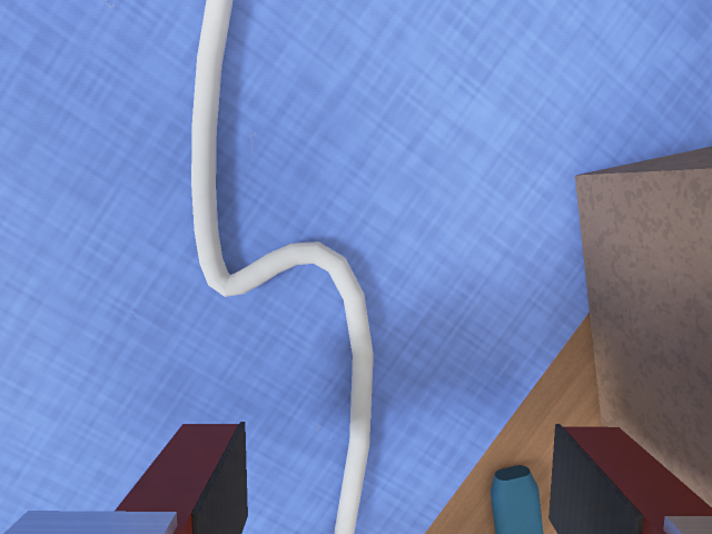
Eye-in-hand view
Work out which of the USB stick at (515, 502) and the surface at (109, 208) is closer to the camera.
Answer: surface at (109, 208)
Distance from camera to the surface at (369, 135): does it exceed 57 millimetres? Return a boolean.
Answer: True
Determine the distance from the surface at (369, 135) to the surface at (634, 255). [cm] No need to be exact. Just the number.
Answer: 7
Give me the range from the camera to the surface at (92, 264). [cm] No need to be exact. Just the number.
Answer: 12
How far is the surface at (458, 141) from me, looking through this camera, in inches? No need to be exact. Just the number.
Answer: 5
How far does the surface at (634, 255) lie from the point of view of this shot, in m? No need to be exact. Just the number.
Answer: 0.11
